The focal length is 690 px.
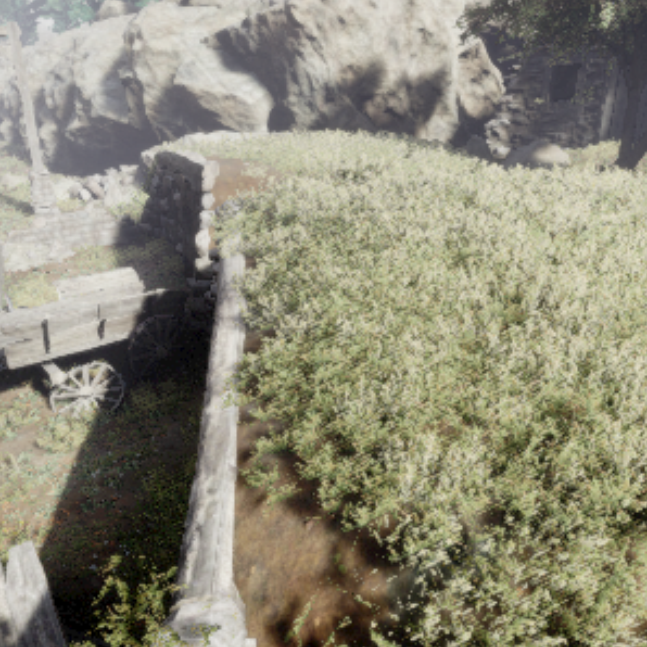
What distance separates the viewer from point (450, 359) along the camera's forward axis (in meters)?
4.34

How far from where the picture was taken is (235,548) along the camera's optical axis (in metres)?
3.40

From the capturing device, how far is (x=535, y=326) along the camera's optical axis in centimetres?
466

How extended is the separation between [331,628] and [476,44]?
2244cm

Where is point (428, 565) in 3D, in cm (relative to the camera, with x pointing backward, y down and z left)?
(-311, 112, -48)

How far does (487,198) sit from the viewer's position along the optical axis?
7.40 m

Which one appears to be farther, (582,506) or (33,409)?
(33,409)

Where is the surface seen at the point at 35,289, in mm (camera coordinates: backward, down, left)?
(-14871, -676, 6234)

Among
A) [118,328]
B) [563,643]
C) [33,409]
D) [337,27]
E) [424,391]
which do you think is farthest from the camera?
[337,27]

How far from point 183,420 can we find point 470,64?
18.0 meters

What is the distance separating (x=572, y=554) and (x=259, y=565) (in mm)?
1457

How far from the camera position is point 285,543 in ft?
10.9

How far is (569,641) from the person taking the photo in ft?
10.0

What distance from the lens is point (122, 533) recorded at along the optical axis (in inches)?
295

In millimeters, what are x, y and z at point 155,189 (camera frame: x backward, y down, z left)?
(-17699, -3125, 4194)

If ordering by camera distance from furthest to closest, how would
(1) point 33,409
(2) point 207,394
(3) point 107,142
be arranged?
(3) point 107,142 > (1) point 33,409 > (2) point 207,394

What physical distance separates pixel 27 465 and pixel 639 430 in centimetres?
787

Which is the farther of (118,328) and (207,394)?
(118,328)

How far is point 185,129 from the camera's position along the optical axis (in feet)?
73.2

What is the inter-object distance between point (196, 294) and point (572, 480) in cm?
941

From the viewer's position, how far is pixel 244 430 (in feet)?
14.6

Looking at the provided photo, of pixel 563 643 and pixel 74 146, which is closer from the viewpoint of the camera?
pixel 563 643

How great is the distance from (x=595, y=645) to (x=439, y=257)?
3834mm
